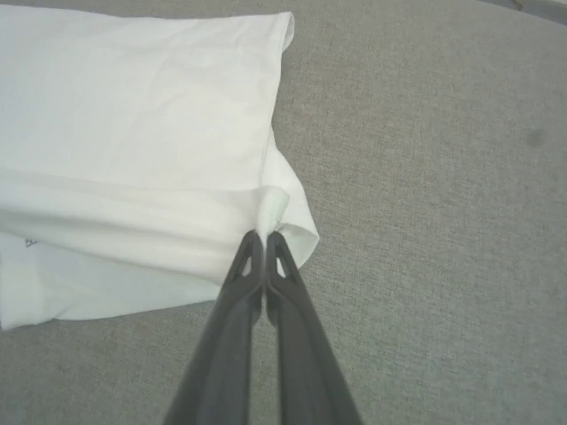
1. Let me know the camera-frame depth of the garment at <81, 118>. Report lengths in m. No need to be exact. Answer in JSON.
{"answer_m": 0.16}
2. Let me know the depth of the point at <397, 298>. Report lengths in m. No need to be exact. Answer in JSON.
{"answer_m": 0.16}
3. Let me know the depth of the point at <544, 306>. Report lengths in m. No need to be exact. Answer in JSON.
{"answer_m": 0.17}
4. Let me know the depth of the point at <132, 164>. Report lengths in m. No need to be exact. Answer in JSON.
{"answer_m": 0.15}
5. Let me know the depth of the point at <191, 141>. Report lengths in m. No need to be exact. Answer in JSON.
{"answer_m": 0.16}
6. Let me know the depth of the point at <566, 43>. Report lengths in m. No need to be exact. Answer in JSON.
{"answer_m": 0.27}
